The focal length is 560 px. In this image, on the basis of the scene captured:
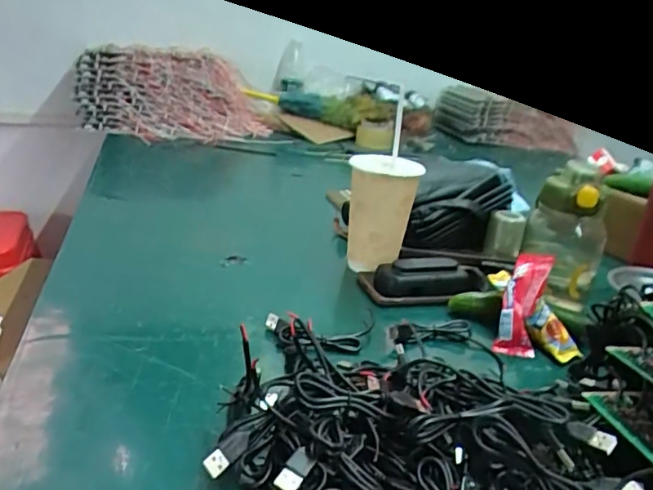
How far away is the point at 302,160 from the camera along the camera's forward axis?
1.303m

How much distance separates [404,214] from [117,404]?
1.312 ft

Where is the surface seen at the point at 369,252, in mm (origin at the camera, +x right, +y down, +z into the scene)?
(54, 10, 695)

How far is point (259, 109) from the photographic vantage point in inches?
55.59

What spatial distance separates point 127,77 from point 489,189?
778 millimetres

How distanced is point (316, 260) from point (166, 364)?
0.807 meters

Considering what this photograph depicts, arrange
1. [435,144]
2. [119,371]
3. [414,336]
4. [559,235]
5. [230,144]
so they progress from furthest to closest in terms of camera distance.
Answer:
[435,144] > [230,144] > [559,235] > [414,336] > [119,371]

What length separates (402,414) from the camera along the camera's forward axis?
1.196ft

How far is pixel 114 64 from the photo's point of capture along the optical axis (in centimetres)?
112.5

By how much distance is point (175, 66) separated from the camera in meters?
1.231

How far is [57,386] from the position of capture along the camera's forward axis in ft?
1.357

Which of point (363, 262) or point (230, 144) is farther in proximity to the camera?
point (230, 144)

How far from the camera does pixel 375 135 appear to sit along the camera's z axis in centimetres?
138.1

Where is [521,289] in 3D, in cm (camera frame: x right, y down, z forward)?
(20.6, 4.7, 58.5)

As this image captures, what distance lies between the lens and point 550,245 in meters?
0.684

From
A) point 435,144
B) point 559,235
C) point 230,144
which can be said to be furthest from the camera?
point 435,144

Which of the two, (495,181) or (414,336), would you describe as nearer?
(414,336)

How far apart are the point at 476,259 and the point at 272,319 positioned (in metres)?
0.353

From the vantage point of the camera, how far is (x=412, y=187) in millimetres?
660

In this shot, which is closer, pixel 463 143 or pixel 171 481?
pixel 171 481

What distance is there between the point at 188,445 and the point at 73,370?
0.128m

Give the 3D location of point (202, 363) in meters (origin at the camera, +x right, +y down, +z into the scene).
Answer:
(-0.105, 0.100, 0.467)

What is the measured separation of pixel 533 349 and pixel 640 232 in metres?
0.348
